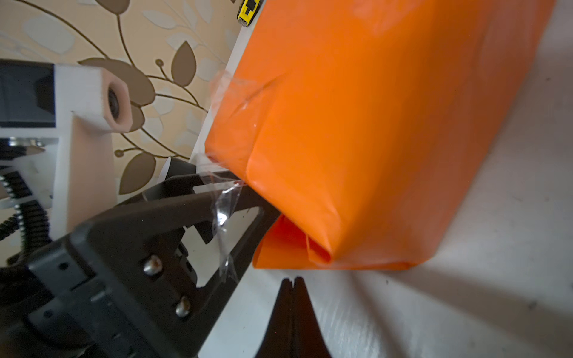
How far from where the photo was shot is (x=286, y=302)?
0.250 ft

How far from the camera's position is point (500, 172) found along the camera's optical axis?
8.2cm

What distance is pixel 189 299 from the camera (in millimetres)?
90

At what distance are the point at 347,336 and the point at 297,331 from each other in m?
0.06

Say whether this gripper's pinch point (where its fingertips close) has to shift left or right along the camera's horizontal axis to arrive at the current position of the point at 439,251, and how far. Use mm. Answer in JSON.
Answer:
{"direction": "right", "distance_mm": 66}

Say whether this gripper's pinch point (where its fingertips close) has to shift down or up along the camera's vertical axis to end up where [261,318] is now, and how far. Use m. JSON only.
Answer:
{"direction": "down", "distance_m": 0.052}

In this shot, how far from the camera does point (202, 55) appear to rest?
580 millimetres

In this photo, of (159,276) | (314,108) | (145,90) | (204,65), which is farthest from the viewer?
(204,65)

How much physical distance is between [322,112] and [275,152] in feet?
0.07

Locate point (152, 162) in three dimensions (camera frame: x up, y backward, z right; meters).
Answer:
(0.032, -0.537, -0.372)

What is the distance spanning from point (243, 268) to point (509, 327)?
0.10 metres

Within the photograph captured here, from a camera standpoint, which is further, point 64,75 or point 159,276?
point 64,75

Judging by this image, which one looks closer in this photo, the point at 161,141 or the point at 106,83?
the point at 106,83

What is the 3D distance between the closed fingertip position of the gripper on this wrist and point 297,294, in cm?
1.5

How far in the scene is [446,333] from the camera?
0.08 m

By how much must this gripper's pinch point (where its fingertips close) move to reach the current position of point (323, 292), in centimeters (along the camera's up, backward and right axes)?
(-1.7, -2.8, 2.0)

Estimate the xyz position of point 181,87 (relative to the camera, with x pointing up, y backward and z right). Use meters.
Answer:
(0.227, -0.555, -0.305)

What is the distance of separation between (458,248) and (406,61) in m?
0.08

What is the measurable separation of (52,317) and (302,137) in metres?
0.12

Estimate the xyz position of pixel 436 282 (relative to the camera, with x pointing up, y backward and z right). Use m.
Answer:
(-0.044, -0.087, 0.063)

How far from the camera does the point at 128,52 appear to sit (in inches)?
18.85

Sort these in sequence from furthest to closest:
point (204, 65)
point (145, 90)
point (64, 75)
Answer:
point (204, 65), point (145, 90), point (64, 75)

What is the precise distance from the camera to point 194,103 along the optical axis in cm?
58.1

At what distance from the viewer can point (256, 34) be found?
0.12m

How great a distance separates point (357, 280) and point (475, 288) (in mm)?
50

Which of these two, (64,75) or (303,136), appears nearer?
(303,136)

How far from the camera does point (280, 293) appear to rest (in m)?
0.08
